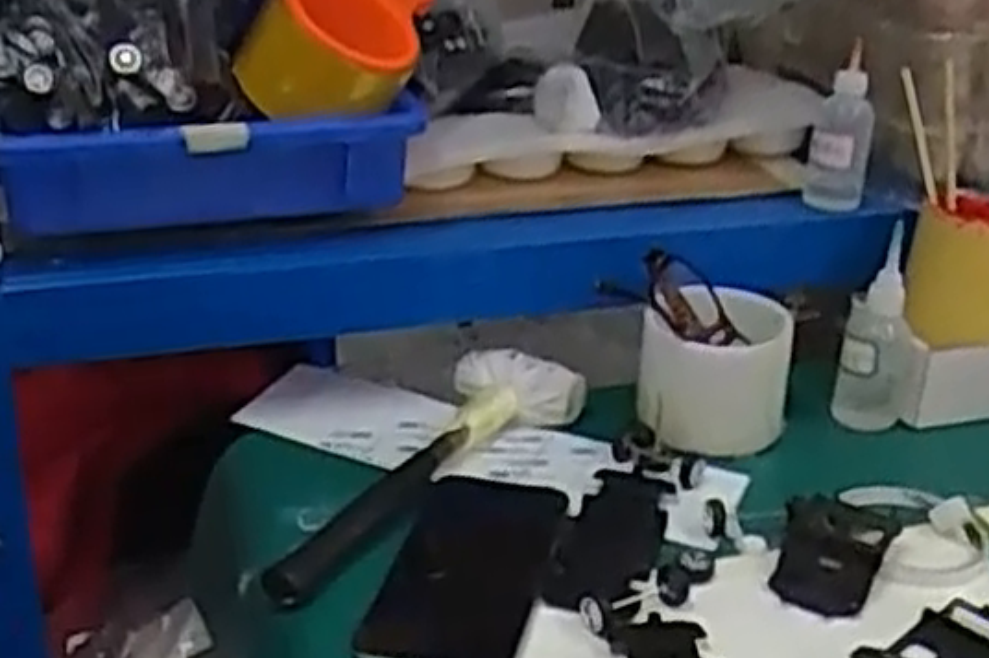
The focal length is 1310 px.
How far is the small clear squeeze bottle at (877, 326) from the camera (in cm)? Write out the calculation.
Edge pixels: (901, 219), (861, 432)
True size ≈ 13.5 cm
Size in the image = √((901 − 861)² + (432 − 219)²) = 217 px
Distance from the camera = focal length × true size / size in the image = 1310 × 13.5 / 217 = 81.5 cm
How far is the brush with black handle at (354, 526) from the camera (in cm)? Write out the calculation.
Edge pixels: (260, 580), (568, 368)
True size ≈ 20.7 cm
Size in the image = √((568 − 260)² + (580 − 368)²) = 374 px
Distance from the camera = focal length × true size / size in the image = 1310 × 20.7 / 374 = 72.5 cm
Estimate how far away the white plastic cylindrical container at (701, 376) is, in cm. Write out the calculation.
Edge pixels: (719, 286), (719, 457)
True size ≈ 10.3 cm
Size in the image = 457 − 286 = 171 px
Distance from the camera = focal length × true size / size in the image = 1310 × 10.3 / 171 = 78.9 cm
